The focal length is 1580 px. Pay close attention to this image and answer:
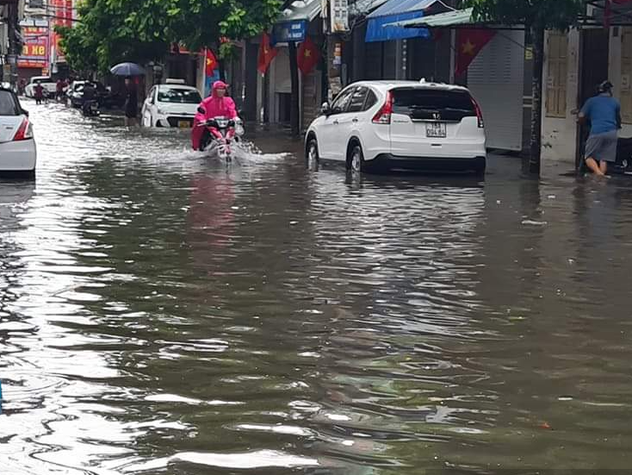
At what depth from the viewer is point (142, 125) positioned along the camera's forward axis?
168 ft

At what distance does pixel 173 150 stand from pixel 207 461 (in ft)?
92.2

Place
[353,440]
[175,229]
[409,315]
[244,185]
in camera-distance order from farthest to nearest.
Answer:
[244,185] > [175,229] > [409,315] > [353,440]

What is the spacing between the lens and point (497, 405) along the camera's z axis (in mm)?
7485

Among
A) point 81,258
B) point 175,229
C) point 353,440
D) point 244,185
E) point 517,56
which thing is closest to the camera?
point 353,440

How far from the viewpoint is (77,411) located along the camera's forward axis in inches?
282

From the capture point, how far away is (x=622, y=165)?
27.8 metres

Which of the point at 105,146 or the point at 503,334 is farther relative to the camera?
the point at 105,146

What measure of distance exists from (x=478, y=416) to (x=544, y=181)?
18426 millimetres

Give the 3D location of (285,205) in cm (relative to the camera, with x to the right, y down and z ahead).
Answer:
(-37, -39, 1930)

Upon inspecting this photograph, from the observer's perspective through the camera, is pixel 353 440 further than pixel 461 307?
No

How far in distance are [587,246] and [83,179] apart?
10832mm

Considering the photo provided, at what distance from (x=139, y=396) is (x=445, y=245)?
25.4 ft

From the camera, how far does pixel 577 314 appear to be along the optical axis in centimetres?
1051

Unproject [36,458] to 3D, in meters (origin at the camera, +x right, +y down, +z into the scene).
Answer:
(-1.10, 0.87, 6.24)

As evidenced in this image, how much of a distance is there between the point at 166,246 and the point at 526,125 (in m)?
19.1

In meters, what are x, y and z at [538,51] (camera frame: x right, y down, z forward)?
(3.85, -3.21, 27.28)

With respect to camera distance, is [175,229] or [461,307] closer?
[461,307]

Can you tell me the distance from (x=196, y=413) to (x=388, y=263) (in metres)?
6.30

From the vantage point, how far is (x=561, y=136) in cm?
3207

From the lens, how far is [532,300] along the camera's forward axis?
11.2 m

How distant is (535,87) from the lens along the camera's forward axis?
27377 mm

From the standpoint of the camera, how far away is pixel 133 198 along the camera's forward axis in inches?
789
